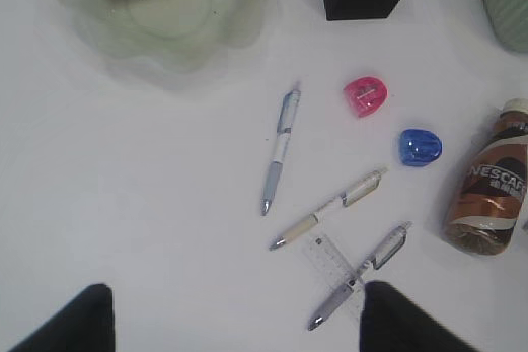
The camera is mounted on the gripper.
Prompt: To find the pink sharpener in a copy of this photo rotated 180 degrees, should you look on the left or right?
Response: left

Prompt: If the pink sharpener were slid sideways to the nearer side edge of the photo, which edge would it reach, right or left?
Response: right

